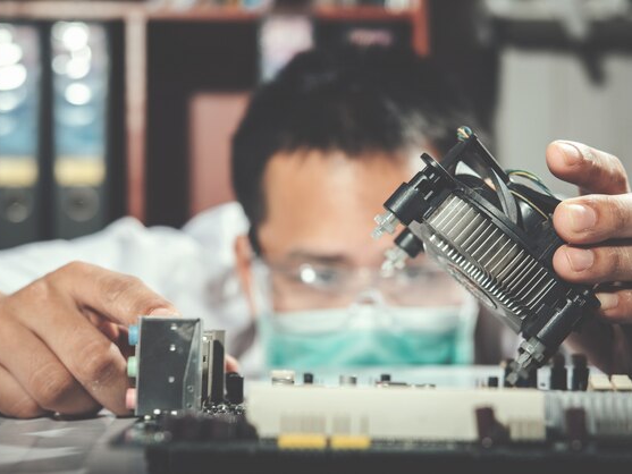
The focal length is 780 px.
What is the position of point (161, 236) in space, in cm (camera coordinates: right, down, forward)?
(-41, 0, 205)

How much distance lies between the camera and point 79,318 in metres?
0.76

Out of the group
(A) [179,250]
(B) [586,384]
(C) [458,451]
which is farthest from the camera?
(A) [179,250]

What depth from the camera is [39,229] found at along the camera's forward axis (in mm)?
2064

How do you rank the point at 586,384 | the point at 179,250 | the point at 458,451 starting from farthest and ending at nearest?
the point at 179,250 > the point at 586,384 > the point at 458,451

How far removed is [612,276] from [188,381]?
0.38 meters

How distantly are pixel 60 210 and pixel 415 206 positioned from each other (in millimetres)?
1655

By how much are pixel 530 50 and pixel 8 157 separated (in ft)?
4.93

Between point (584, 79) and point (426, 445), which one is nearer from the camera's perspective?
point (426, 445)

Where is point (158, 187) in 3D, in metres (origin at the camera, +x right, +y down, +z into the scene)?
(-0.48, -0.15, 2.37)

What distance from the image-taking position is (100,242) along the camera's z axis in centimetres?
195

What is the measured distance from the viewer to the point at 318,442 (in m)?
0.46

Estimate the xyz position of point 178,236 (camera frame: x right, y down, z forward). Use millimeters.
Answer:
(-371, -2, 2100)

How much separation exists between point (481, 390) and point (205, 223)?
176 cm

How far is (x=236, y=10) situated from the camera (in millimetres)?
2263

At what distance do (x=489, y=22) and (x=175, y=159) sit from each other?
3.36 ft

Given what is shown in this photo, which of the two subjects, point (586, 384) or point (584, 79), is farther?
point (584, 79)

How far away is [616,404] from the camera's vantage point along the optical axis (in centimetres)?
50

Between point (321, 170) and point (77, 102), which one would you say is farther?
point (77, 102)

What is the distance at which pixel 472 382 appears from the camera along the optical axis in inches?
37.9

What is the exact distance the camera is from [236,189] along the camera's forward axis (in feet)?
5.76

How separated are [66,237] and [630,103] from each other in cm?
167

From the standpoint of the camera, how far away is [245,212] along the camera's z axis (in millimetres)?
1760
